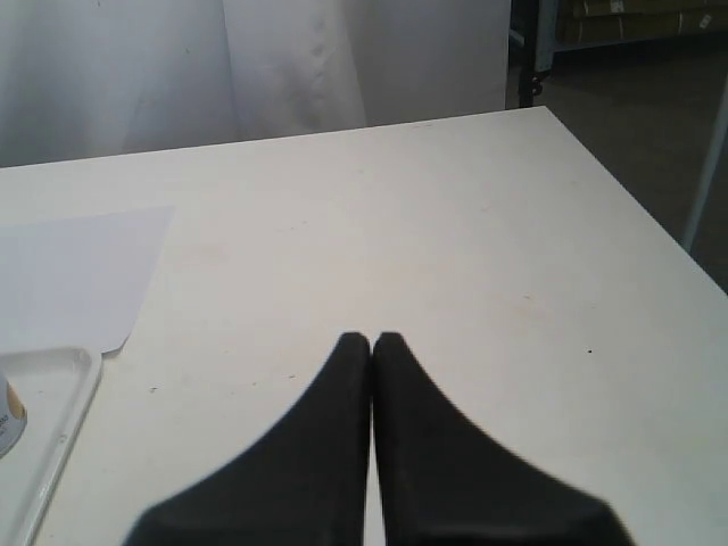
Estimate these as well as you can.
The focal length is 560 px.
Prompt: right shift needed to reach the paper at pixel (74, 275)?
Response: no

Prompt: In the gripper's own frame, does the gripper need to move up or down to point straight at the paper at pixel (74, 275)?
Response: down

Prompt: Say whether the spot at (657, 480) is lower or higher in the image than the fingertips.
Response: lower

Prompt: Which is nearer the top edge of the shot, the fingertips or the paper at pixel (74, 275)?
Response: the paper at pixel (74, 275)

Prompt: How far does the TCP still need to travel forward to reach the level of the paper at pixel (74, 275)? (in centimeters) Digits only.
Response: 33.7

